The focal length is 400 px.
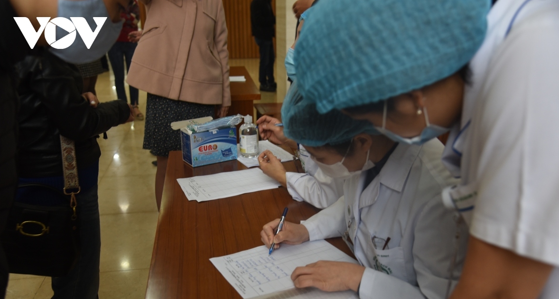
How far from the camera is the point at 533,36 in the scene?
514 mm

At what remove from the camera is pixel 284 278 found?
1.07 metres

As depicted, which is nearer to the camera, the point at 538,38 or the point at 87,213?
the point at 538,38

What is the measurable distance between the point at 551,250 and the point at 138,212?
3.04 m

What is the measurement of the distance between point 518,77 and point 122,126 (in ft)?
17.6

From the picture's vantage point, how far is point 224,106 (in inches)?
100

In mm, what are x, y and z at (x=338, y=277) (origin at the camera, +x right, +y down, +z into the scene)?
(146, 317, 1002)

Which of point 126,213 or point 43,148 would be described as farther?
point 126,213

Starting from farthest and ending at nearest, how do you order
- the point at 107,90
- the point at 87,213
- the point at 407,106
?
1. the point at 107,90
2. the point at 87,213
3. the point at 407,106

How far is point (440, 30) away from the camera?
0.56 m

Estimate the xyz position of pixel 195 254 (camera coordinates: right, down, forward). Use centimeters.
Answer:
(-24, 30, 116)

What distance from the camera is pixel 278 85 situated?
18.1 feet

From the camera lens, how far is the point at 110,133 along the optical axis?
200 inches

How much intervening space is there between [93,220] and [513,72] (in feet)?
5.22

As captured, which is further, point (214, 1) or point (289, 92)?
point (214, 1)

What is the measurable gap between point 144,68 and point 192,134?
71cm

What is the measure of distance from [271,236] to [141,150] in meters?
3.68

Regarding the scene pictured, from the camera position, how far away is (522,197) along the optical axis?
0.51m

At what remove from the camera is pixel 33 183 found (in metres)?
1.37

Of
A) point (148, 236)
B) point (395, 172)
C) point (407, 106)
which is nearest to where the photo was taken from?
point (407, 106)

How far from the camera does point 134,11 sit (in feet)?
16.9

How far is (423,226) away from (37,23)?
36.7 inches

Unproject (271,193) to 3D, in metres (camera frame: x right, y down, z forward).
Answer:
(-0.03, 0.17, 1.55)
